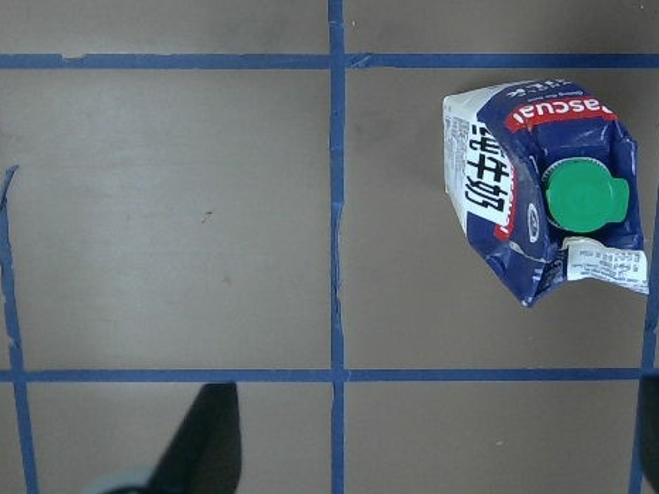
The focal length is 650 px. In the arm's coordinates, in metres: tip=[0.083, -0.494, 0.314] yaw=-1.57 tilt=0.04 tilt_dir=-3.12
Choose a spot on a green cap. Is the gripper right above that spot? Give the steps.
Green cap: pixel (586, 198)
Spot straight below the gripper: (403, 176)
Gap right in the image ≈ 0.074 m
Gap up in the image ≈ 0.023 m, ignoring height (the point only appears below the landing spot because of the viewpoint)
Image right, in the arm's axes = (cos(yaw), sin(yaw)) = (cos(-1.57), sin(-1.57)) = (0.001, -1.000)
Image up, in the arm's axes = (-sin(yaw), cos(yaw)) = (1.000, 0.001)
Move = gap right × image right + gap up × image up = 0.074 × (0.001, -1.000) + 0.023 × (1.000, 0.001) = (0.023, -0.074) m
New position = tip + move = (0.083, -0.494) + (0.023, -0.074) = (0.106, -0.568) m
Distance to move = √(0.023² + (-0.074)²) = 0.077 m
Lined up (within 0.02 m)? 0.077 ≥ 0.02, so no
